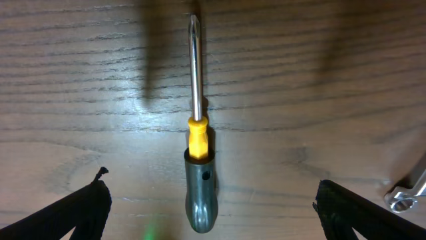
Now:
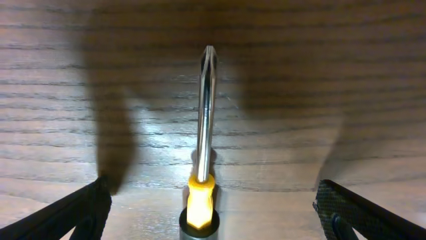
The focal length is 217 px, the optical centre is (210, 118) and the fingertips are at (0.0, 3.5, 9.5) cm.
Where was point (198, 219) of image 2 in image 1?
[197, 150]
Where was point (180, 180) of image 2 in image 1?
[183, 124]
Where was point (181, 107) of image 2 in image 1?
[178, 64]
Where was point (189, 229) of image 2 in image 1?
[191, 159]
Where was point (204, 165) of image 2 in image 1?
[198, 107]
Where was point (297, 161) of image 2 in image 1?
[271, 103]
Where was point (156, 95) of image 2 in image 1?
[159, 56]
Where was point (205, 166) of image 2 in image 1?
[199, 108]
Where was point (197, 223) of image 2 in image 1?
[196, 153]
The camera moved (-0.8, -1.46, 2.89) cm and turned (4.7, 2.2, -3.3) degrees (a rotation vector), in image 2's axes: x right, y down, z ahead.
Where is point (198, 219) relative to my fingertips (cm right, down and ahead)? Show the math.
Same point in image 1: (197, 150)
Lens distortion: small
Without the rotation = (197, 150) rotated by (-4.7, -2.2, 3.3) degrees = (186, 168)
Parallax in y = 168 - 219 = -51 px
Pixels from centre = 168 - 118 = 50 px
Depth = (focal length · move down - pixels from centre · move ahead) / parallax = (217 · (-1.46) - 50 · 2.89) / (-51) = (-316.82 - 144.5) / (-51) = -461.32 / (-51) = 9.0 cm
Right of the camera = (x - centre x) · depth / focal length = (198 - 210) · 9.0 / 217 = -0.5 cm
Down from the camera = (y - centre y) · depth / focal length = (219 - 118) · 9.0 / 217 = 4.2 cm
From the fingertips = (right, down, depth) - fingertips = (-0.5, 4.2, 9.0) - (0.0, 3.5, 9.5) = (-0.5, 0.7, -0.5) cm
Between the fingers? yes
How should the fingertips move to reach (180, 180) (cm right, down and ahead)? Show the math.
Same point in image 1: (183, 124)
Lens distortion: small
Without the rotation = (183, 124) rotated by (-4.7, -2.2, 3.3) degrees = (174, 140)
Parallax in y = 140 - 180 = -40 px
Pixels from centre = 140 - 118 = 22 px
Depth = (focal length · move down - pixels from centre · move ahead) / parallax = (217 · (-1.46) - 22 · 2.89) / (-40) = (-316.82 - 63.58) / (-40) = -380.4 / (-40) = 9.5 cm
Right of the camera = (x - centre x) · depth / focal length = (180 - 210) · 9.5 / 217 = -1.3 cm
Down from the camera = (y - centre y) · depth / focal length = (180 - 118) · 9.5 / 217 = 2.7 cm
From the fingertips = (right, down, depth) - fingertips = (-1.3, 2.7, 9.5) - (0.0, 3.5, 9.5) = (-1.3, -0.8, 0.0) cm
Between the fingers? yes
